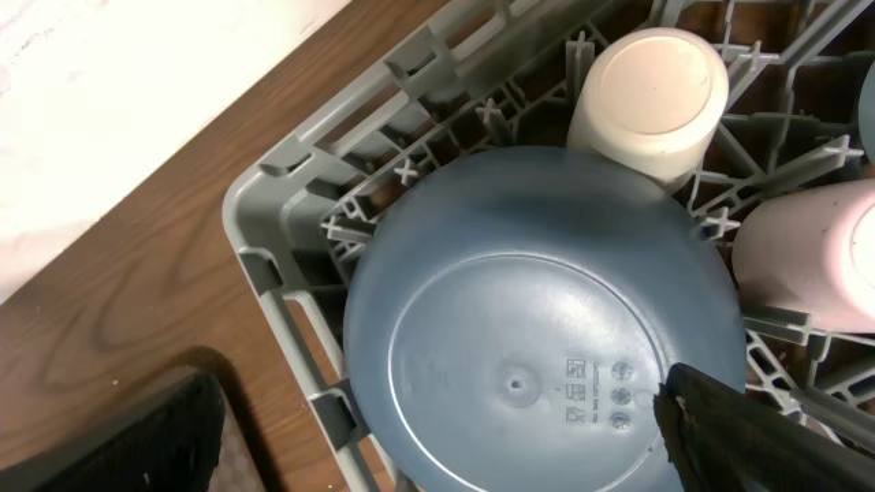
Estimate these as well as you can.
Should the end effector go left or right so it's aligned with the pink cup located at 803,250? right
How much reach is still needed along the approach axis to get level with the pink cup located at 803,250? Report lengths in millimetres. No need to be exact. 92
